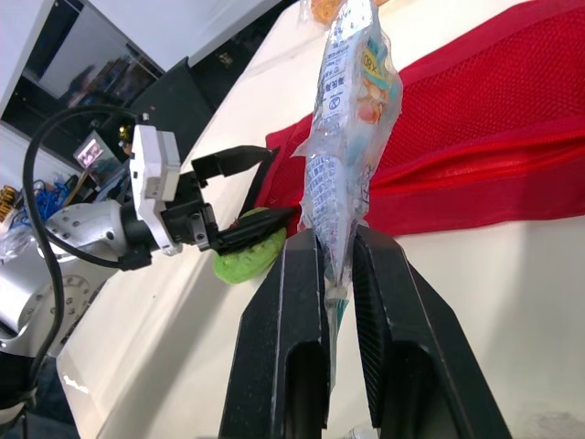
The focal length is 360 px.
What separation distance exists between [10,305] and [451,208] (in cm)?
29.2

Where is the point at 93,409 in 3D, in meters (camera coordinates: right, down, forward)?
(-0.232, 0.218, 0.407)

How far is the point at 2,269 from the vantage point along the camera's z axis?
0.241 m

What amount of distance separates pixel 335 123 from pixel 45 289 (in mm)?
247

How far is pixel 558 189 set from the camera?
17.8cm

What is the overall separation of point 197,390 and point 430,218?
0.778ft

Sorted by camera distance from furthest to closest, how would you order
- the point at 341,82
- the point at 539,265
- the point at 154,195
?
the point at 154,195 → the point at 539,265 → the point at 341,82

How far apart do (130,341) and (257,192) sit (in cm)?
25.2

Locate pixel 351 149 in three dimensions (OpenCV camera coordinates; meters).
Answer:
(0.015, -0.019, 0.094)

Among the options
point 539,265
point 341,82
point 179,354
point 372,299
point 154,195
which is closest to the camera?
point 372,299

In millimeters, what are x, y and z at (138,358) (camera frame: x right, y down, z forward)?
(-176, 155, 398)

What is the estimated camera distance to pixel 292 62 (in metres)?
0.583

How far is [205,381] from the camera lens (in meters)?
0.302

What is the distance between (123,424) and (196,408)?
11.3cm

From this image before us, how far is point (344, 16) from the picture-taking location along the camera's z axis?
0.366 feet

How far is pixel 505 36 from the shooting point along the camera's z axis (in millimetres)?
240

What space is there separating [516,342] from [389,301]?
13.7cm

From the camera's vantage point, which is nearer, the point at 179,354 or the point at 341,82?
the point at 341,82

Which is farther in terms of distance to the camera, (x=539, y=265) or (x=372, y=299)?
(x=539, y=265)

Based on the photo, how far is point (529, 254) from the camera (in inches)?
6.98

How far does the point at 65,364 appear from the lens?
0.541 m

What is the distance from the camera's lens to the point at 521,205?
187 millimetres

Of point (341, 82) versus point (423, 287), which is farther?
point (341, 82)
